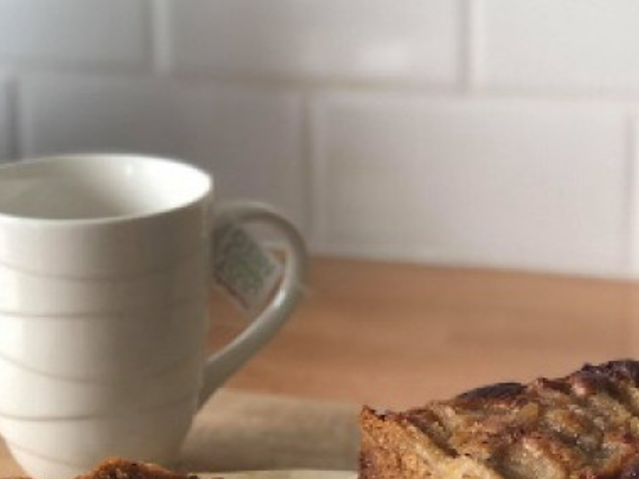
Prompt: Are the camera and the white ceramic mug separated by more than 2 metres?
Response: No.

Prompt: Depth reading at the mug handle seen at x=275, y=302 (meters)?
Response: 0.879

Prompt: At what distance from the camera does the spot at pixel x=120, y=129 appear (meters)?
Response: 1.055

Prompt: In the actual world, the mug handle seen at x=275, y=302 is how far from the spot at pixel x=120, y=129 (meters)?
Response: 0.202

